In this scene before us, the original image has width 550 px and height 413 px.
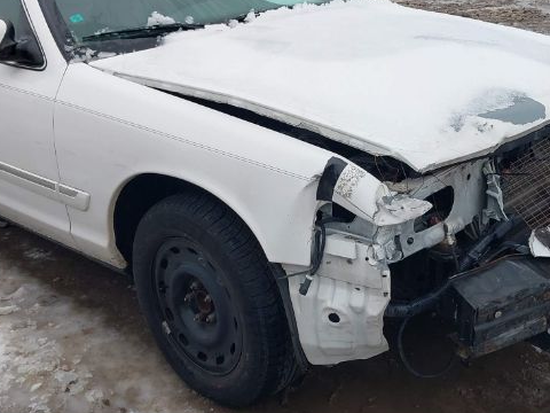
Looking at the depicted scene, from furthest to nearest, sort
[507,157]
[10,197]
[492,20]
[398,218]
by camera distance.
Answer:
[492,20] > [10,197] > [507,157] > [398,218]

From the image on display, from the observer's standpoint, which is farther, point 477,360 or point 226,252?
point 477,360

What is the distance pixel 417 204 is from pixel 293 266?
1.34 feet

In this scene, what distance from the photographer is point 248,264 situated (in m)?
2.39

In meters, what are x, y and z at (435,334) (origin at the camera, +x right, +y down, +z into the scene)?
(0.64, 0.51, 3.05)

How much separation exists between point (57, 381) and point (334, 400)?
1.04 metres

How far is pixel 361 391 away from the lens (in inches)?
111

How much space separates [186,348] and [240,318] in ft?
1.37

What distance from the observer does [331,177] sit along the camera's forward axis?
84.9 inches

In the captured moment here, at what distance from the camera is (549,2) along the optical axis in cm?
897

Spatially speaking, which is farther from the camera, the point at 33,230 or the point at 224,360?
the point at 33,230

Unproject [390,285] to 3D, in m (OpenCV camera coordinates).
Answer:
(0.33, 0.23, 2.21)

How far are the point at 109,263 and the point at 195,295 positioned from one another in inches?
20.1

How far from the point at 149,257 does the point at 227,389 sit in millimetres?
539

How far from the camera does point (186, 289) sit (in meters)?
2.73

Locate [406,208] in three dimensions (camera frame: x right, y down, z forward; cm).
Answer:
(38, 0, 218)

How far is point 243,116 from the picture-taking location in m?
2.59

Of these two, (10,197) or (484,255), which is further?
(10,197)

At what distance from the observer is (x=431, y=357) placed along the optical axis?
115 inches

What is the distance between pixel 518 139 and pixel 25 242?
2644 millimetres

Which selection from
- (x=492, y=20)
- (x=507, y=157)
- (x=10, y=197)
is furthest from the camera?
(x=492, y=20)

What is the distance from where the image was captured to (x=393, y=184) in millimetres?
2297

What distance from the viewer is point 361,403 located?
9.03 ft
